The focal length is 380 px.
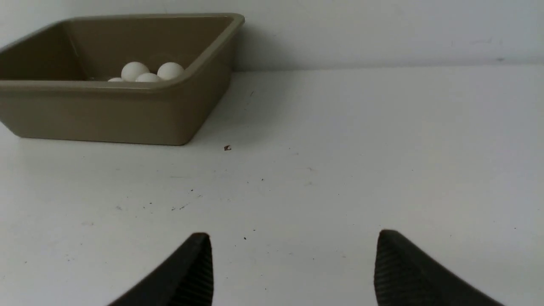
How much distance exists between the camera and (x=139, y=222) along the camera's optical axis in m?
0.353

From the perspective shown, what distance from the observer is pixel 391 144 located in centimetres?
41.2

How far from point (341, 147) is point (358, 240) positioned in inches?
5.11

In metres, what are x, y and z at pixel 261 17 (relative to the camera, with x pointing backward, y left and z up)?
(-0.560, 0.028, 0.207)

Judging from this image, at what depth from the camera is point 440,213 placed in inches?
12.92

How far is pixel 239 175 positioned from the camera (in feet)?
1.293

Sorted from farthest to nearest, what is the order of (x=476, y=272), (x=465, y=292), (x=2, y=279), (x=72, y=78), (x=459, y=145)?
(x=72, y=78) > (x=459, y=145) > (x=2, y=279) > (x=476, y=272) > (x=465, y=292)

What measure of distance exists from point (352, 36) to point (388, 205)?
30.6 centimetres

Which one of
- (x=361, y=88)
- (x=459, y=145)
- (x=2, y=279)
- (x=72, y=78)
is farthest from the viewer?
(x=72, y=78)

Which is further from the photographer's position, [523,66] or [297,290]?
[523,66]

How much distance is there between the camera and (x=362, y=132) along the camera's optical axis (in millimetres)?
435

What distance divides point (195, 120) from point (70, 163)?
0.149m

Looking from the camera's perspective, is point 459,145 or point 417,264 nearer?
point 417,264

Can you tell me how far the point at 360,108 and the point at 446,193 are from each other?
6.70 inches

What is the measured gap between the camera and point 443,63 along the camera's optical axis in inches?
22.07

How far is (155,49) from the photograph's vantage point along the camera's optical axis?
0.589 m

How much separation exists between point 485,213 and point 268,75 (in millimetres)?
363

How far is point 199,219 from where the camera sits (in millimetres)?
349

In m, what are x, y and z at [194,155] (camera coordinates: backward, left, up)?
(-0.430, 0.096, 0.005)

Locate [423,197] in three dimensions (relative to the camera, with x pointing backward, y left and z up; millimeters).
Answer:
(-345, -128, -34)

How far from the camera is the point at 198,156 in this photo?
16.84 inches

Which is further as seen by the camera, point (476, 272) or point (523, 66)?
point (523, 66)

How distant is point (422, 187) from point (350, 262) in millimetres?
110
